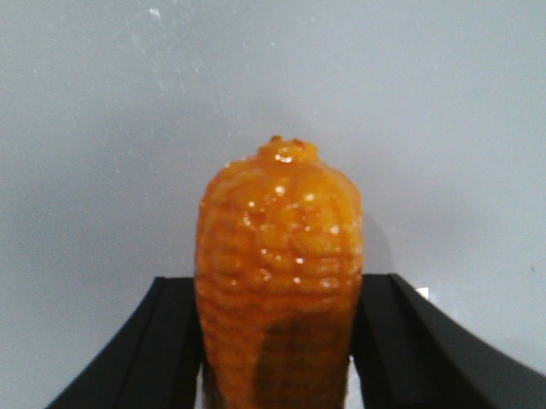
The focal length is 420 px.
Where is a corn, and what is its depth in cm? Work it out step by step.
Pixel: (279, 256)
Opposite edges: (196, 272), (361, 272)
Span in pixels = 361 − 196 = 165 px
Physical span ≈ 3.8 cm
Depth = focal length × physical span / span in pixels = 420 × 3.8 / 165 = 9.7 cm
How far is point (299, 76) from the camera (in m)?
0.14
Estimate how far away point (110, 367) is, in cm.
7.8
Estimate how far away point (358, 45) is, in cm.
14.2
